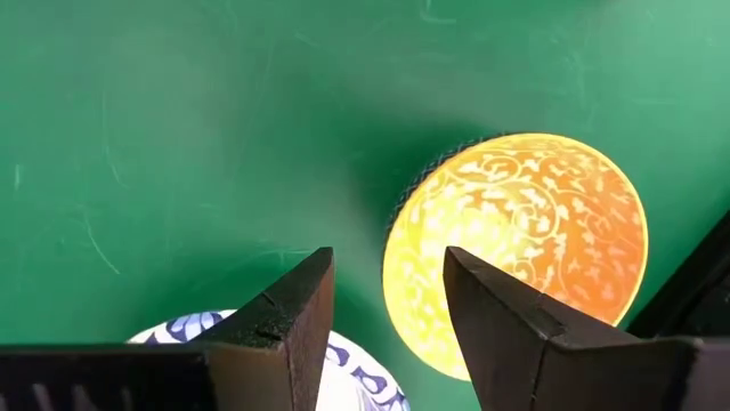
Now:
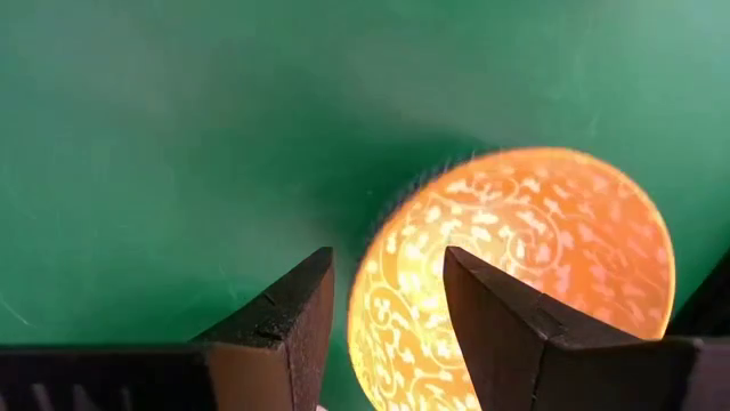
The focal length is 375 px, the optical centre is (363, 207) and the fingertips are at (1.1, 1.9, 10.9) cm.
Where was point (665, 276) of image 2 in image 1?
[640, 236]
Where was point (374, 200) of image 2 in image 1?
[401, 177]
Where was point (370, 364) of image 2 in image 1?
[399, 311]
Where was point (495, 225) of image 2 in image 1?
[502, 200]
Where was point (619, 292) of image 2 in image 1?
[605, 253]
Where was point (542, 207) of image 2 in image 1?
[541, 184]
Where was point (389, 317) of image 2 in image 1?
[413, 278]
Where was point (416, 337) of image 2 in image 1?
[435, 295]
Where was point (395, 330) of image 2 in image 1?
[417, 288]
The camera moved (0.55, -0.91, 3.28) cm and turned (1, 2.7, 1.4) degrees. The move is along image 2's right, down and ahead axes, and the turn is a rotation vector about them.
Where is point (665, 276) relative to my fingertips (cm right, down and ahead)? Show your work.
In image 1: (640, 236)
Lens distortion: small
Without the rotation = (640, 236) rotated by (-1, -2.7, -1.4) degrees = (615, 235)
Parallax in x = 615 − 665 = -50 px
Pixels from centre = 615 − 363 = 252 px
Depth = (focal length × move right − pixels from centre × move ahead) / parallax = (375 × 0.55 − 252 × 3.28) / (-50) = (206.25 − 826.56) / (-50) = -620.31 / (-50) = 12.4 cm
Right of the camera = (x − centre x) × depth / focal length = (665 − 363) × 12.4 / 375 = 10.0 cm
Down from the camera = (y − centre y) × depth / focal length = (276 − 207) × 12.4 / 375 = 2.3 cm
Offset = (right, down, depth) − fingertips = (10.0, 2.3, 12.4) − (1.1, 1.9, 10.9) = (8.9, 0.4, 1.5) cm
Would closing now pinch that exact spot? no
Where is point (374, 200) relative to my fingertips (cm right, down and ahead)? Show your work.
In image 1: (401, 177)
Lens distortion: small
Without the rotation = (401, 177) rotated by (-1, -2.7, -1.4) degrees = (383, 183)
Parallax in y = 183 − 200 = -17 px
Pixels from centre = 183 − 207 = -24 px
Depth = (focal length × move down − pixels from centre × move ahead) / parallax = (375 × (-0.91) − (-24) × 3.28) / (-17) = (-341.25 − (-78.72)) / (-17) = -262.53 / (-17) = 15.4 cm
Right of the camera = (x − centre x) × depth / focal length = (374 − 363) × 15.4 / 375 = 0.5 cm
Down from the camera = (y − centre y) × depth / focal length = (200 − 207) × 15.4 / 375 = -0.3 cm
Offset = (right, down, depth) − fingertips = (0.5, -0.3, 15.4) − (1.1, 1.9, 10.9) = (-0.6, -2.2, 4.5) cm
Would closing now pinch that exact spot? no
